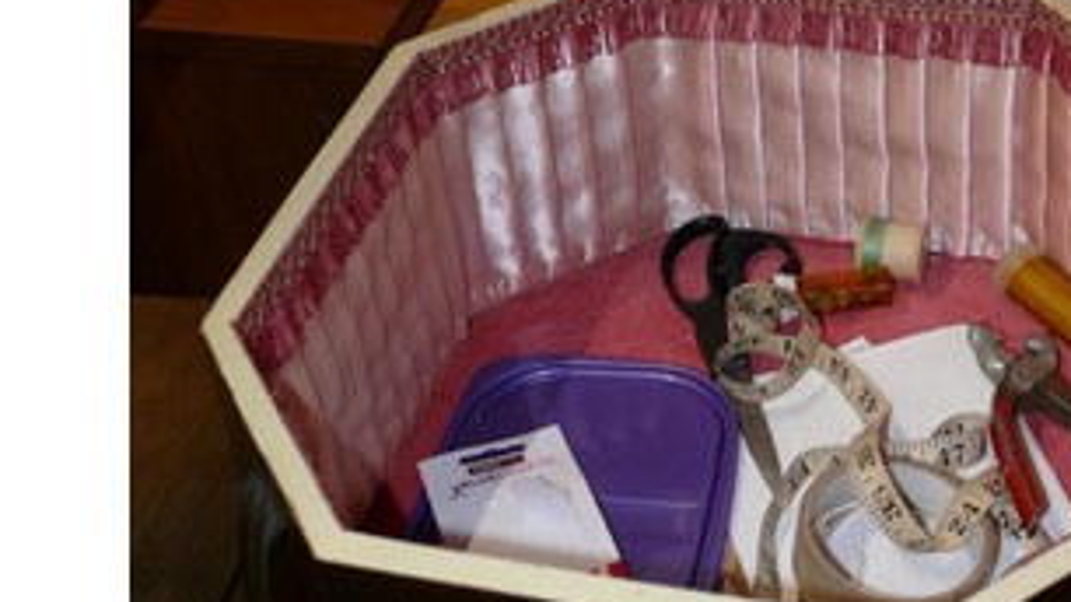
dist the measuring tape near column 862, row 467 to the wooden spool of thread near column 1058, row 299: 16 cm
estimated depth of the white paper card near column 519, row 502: 139 cm
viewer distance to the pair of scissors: 149 cm
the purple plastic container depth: 143 cm
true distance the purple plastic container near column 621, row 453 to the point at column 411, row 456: 11 cm
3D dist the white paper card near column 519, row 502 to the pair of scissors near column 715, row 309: 16 cm
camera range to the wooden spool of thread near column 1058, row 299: 146 cm
